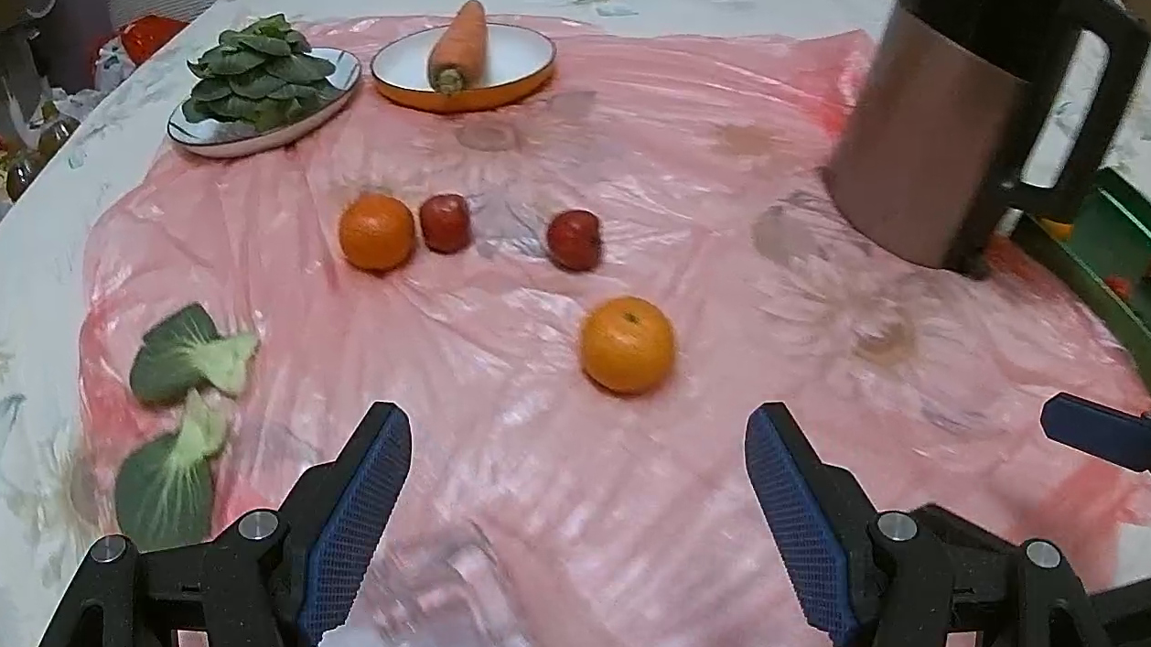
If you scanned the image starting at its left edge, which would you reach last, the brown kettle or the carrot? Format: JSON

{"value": "the brown kettle"}

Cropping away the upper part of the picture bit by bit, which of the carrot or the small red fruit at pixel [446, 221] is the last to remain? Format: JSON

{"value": "the small red fruit"}

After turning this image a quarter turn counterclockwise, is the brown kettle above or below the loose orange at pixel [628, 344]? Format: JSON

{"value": "above"}

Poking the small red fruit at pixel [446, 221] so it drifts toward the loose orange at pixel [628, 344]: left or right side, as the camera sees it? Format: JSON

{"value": "left"}

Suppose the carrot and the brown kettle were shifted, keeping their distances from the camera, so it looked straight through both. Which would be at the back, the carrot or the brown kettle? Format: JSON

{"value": "the carrot"}

